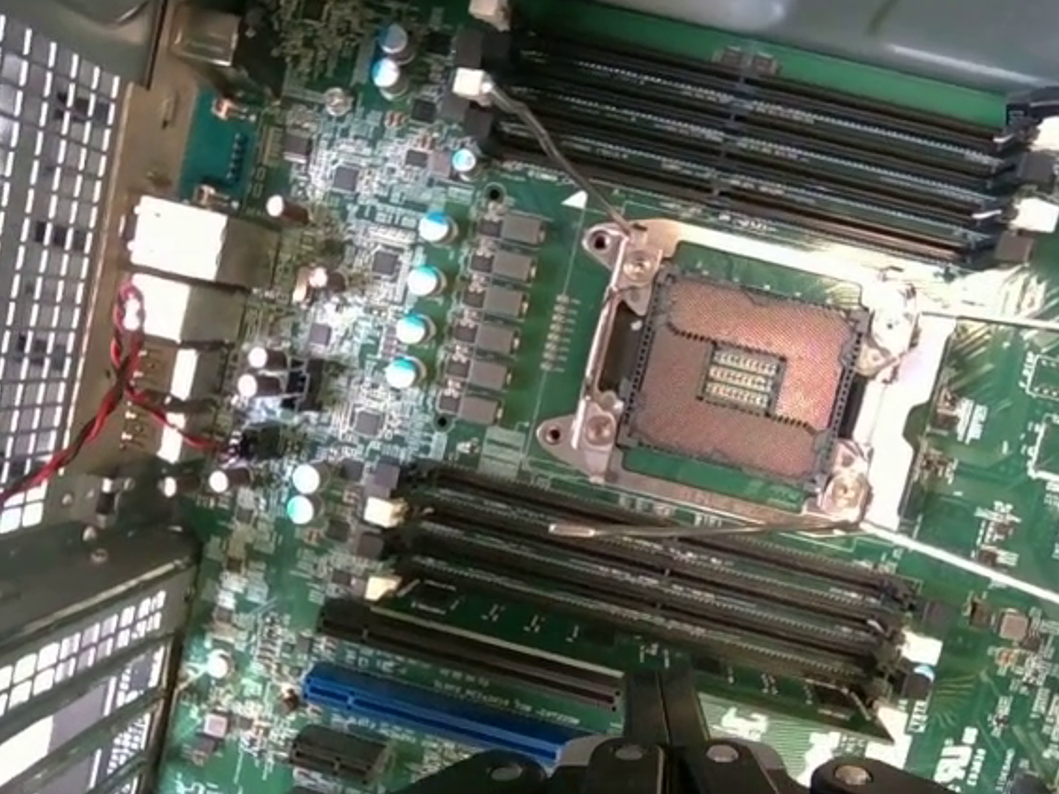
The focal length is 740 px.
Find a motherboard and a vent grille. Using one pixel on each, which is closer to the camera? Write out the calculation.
Motherboard: pixel (885, 320), depth ≈ 20.2 cm
Vent grille: pixel (55, 100), depth ≈ 15.9 cm
Comparison: 15.9 < 20.2
Closer to the camera: vent grille
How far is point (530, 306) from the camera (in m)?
0.21
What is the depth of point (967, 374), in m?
0.20
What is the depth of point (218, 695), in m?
0.23
